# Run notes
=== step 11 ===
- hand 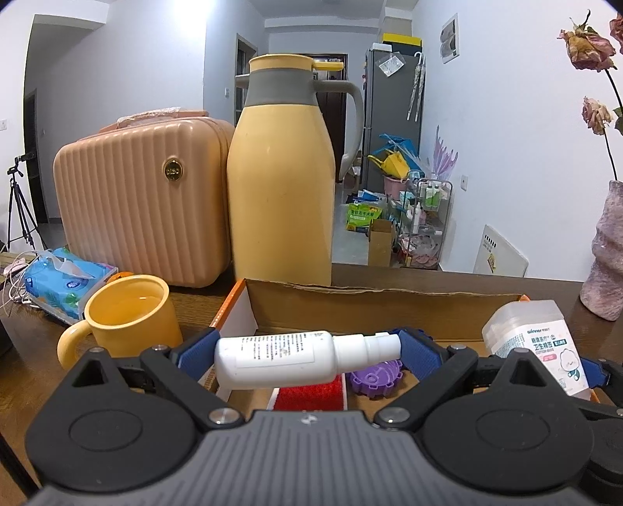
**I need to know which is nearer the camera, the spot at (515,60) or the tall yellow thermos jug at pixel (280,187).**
the tall yellow thermos jug at pixel (280,187)

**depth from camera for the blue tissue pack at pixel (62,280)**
0.277 meters

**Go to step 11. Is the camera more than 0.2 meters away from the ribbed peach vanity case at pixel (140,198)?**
yes

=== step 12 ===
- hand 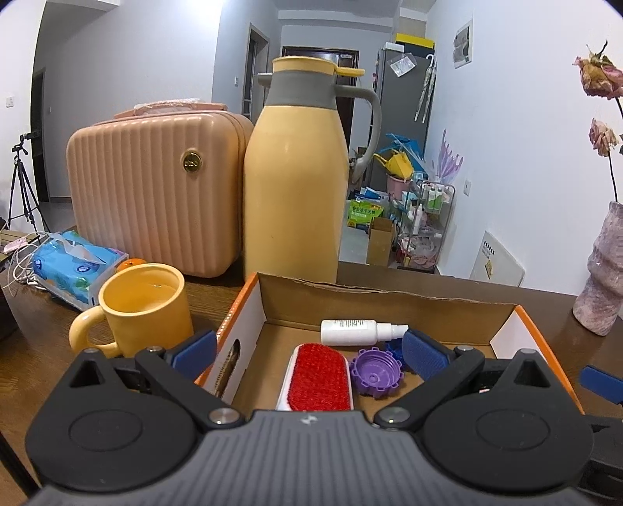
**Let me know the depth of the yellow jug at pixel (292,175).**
0.323 meters

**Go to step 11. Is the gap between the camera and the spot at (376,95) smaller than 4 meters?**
yes

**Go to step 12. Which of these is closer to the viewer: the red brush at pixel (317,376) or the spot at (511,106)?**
the red brush at pixel (317,376)

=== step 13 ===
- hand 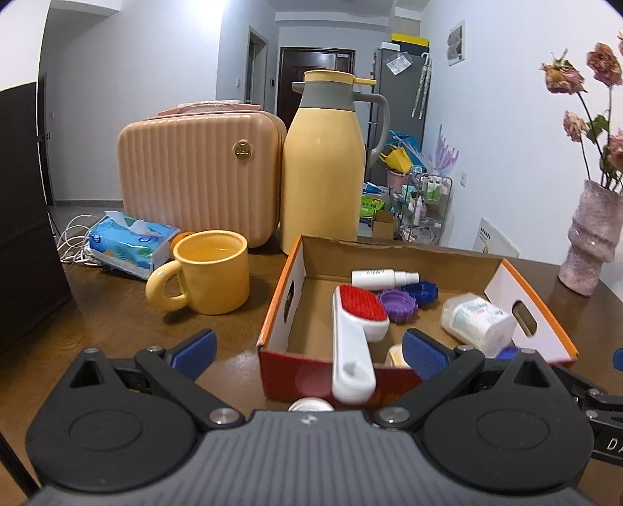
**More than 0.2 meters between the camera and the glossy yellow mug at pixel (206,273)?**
yes

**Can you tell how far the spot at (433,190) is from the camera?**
1.777 meters

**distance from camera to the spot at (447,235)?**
1.879 meters

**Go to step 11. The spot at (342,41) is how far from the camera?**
3.408 meters

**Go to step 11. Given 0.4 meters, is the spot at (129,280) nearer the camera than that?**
yes

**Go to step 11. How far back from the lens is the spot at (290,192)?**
0.321 meters

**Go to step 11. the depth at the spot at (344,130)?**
4.014 meters

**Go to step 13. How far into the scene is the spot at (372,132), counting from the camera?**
2.677 meters

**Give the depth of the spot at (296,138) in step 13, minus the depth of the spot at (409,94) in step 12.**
-1.925 meters

